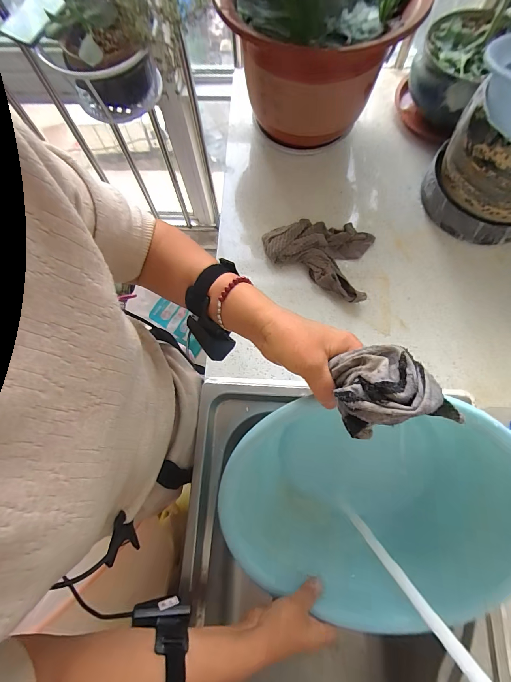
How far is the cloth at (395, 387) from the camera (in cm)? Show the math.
Edges: (336, 406), (441, 387)
Physical span: about 8.3 cm
Apparent span = sqrt((441 - 336)^2 + (406 - 387)^2) = 107 px
Focal length: about 320 px
Distance = focal length * physical span / apparent span = 320 * 8.3 / 107 = 24.8 cm
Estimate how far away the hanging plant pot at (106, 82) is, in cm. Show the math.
Edges: (41, 61), (159, 71)
Physical span: about 23.5 cm
Apparent span = sqrt((159 - 41)^2 + (71 - 61)^2) = 118 px
Distance = focal length * physical span / apparent span = 320 * 23.5 / 118 = 63.7 cm
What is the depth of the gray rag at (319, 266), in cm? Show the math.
Edges: (261, 239), (366, 295)
Physical span: about 21.1 cm
Apparent span = sqrt((366 - 261)^2 + (295 - 239)^2) = 119 px
Distance = focal length * physical span / apparent span = 320 * 21.1 / 119 = 56.7 cm
